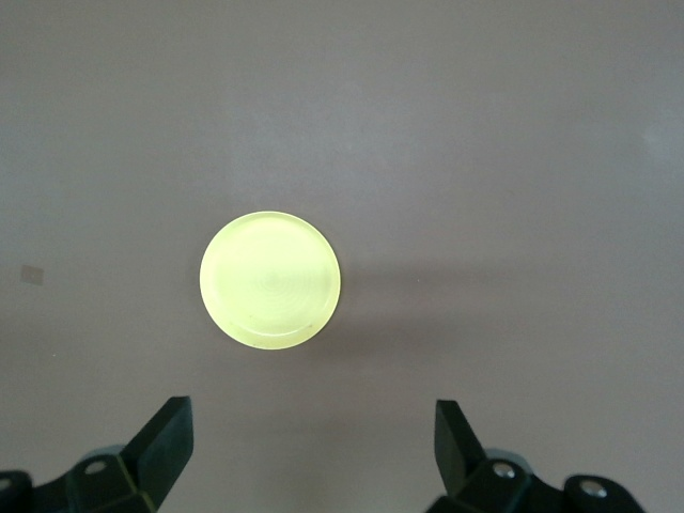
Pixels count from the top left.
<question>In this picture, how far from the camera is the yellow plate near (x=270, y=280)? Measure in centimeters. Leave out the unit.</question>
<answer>55.9</answer>
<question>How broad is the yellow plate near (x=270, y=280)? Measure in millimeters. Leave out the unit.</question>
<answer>188</answer>
